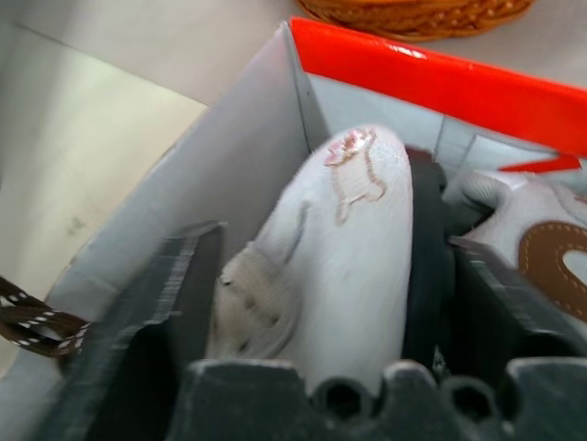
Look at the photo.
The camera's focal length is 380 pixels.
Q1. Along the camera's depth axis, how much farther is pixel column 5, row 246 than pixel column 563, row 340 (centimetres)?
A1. 14.6

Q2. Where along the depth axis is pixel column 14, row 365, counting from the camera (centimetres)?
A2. 9.9

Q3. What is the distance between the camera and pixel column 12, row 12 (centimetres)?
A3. 33.7

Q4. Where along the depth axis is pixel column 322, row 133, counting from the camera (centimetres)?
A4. 17.5

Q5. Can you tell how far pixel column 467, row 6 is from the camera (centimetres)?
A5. 19.9

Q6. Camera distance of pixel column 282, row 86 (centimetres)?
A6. 15.6

